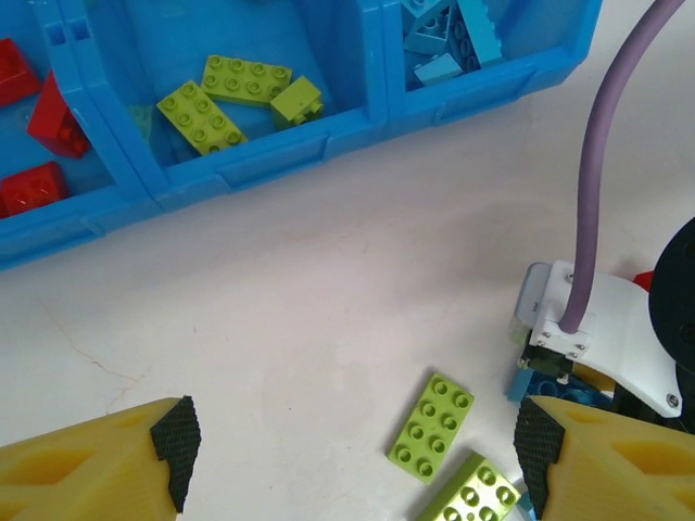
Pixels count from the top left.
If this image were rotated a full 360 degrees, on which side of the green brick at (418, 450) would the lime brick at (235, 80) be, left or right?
left
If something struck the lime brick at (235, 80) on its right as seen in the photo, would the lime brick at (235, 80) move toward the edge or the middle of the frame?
the edge
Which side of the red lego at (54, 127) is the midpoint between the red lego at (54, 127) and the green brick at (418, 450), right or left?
right
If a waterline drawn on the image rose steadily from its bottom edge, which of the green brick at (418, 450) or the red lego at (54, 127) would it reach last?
the red lego
